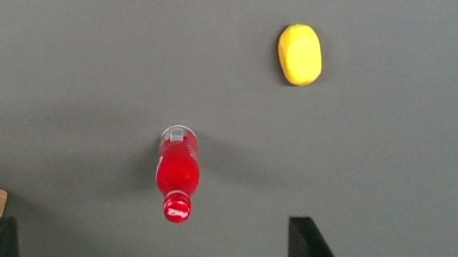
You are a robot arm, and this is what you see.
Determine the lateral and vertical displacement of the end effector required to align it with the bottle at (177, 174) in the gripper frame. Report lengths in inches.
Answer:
right: 0.3 / down: 4.2
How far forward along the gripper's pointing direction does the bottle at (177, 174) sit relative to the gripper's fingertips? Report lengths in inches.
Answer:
13.4
